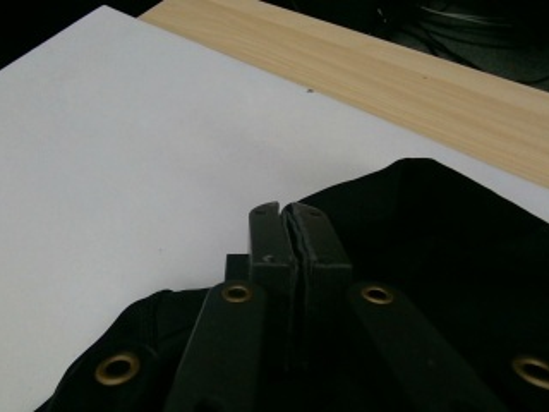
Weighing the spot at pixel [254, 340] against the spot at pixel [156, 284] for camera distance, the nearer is the spot at pixel [254, 340].
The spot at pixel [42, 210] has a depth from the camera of 18.6 cm.
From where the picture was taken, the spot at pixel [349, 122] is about 21.0 cm away.
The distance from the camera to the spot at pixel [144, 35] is 27.0 cm.
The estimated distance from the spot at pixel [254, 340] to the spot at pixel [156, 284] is 11.3 cm.
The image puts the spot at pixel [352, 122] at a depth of 20.9 cm.
